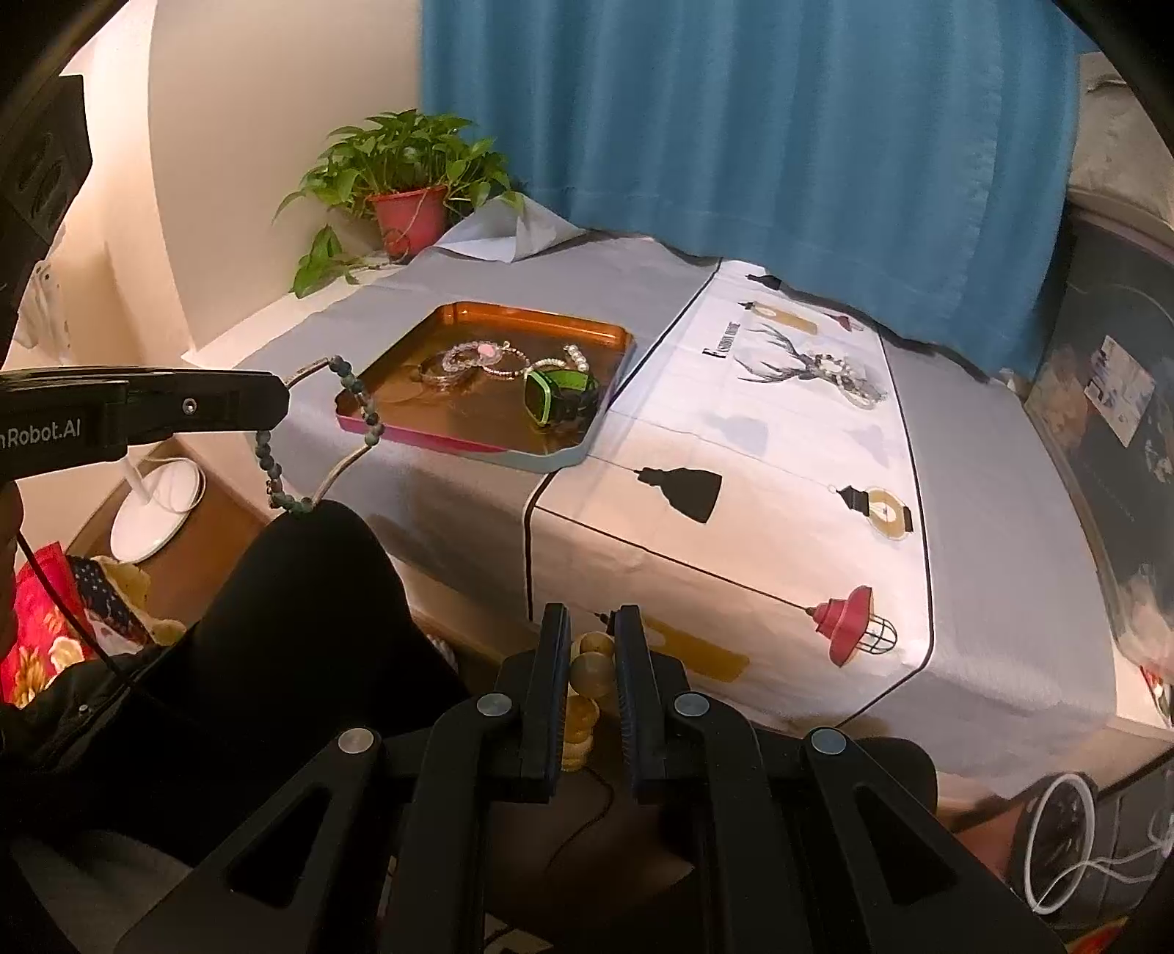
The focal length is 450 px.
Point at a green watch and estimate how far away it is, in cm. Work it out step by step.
Location: (560, 395)
Endpoints: (524, 397), (598, 397)
Span in pixels = 598 − 524 = 74 px
Actual span ≈ 6.4 cm
Distance from the camera = focal length × actual span ÷ span in pixels = 450 × 6.4 ÷ 74 = 38.9 cm
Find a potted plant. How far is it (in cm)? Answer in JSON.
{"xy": [409, 173], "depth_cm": 60.0}
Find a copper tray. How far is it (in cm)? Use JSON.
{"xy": [475, 419], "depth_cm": 39.2}
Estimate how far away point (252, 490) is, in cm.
81.2
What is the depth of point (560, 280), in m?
0.64
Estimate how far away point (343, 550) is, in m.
0.32
